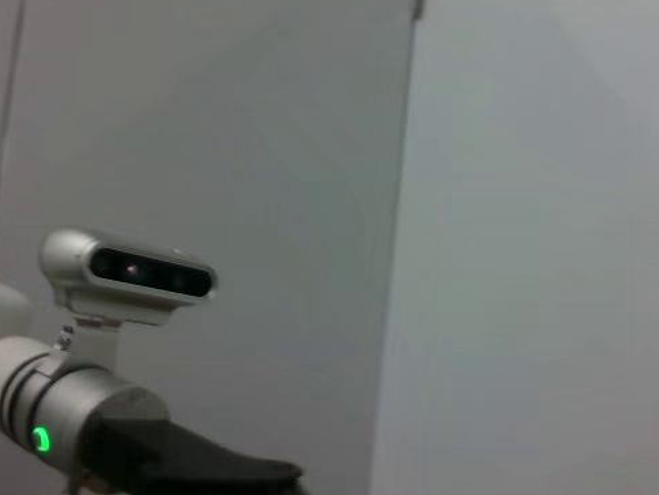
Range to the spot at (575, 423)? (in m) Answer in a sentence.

I'd estimate 0.638 m.

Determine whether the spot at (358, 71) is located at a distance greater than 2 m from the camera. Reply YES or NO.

NO

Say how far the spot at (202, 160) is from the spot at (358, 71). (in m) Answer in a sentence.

That's roughly 0.204 m.

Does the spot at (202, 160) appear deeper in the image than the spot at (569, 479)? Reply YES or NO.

YES

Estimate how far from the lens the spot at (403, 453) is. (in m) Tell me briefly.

Approximately 0.825 m.

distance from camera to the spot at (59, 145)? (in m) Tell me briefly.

Somewhere near 0.749 m.

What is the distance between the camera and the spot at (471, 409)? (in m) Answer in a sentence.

The camera is 0.746 m from the spot at (471, 409).

